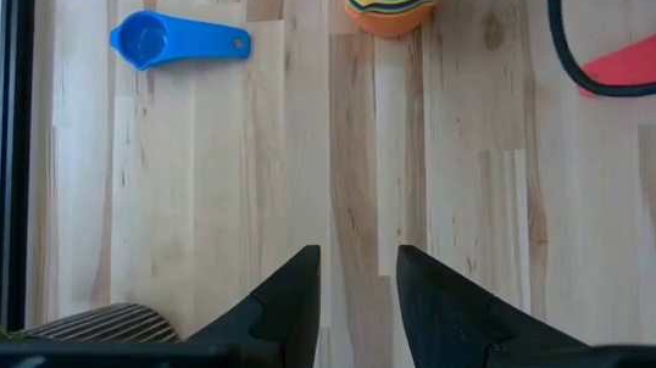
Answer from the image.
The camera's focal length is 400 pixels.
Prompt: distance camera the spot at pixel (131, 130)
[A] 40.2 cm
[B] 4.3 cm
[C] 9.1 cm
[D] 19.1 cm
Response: [A]

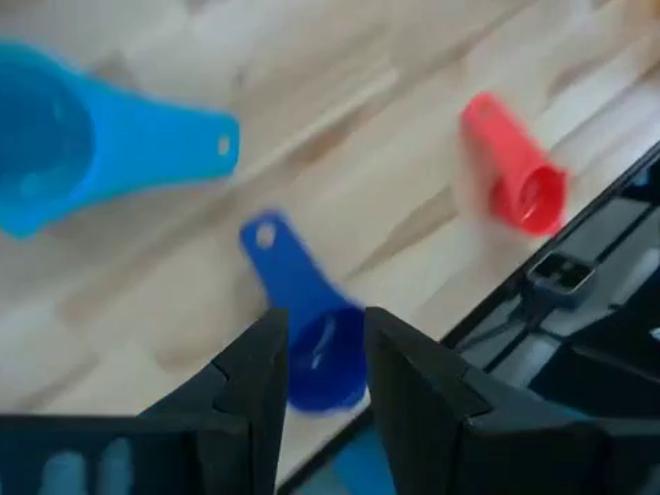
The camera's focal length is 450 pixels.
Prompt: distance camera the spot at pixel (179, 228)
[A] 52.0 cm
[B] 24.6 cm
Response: [B]

